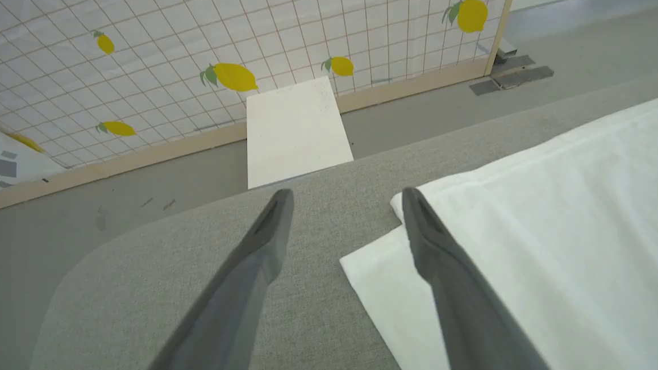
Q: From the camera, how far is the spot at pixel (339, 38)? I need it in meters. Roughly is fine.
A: 0.64
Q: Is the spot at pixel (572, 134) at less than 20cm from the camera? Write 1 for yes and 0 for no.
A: 0
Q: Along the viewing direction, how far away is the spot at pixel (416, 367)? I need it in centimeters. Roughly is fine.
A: 18
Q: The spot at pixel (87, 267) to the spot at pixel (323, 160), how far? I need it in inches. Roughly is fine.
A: 15
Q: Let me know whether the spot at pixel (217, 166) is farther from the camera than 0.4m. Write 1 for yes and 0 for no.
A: 1
